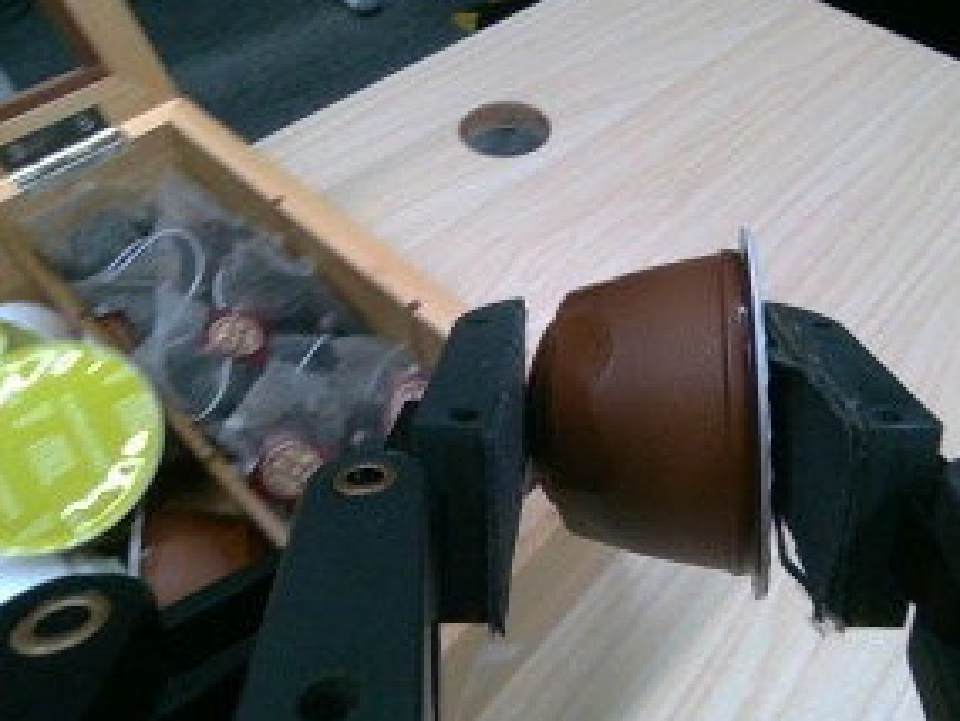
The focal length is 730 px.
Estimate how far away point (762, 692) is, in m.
0.225
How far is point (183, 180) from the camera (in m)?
0.276
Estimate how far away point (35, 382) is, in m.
0.190
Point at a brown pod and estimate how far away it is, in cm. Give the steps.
Position in the image: (645, 439)
Opposite edges: (636, 275), (651, 554)
Size in pixels = sqrt((651 - 636)**2 + (554 - 275)**2) = 279 px
True size ~ 3.8 cm
Depth = focal length * true size / size in pixels = 730 * 3.8 / 279 = 9.9 cm
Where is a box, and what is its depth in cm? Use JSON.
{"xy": [99, 129], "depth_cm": 27.3}
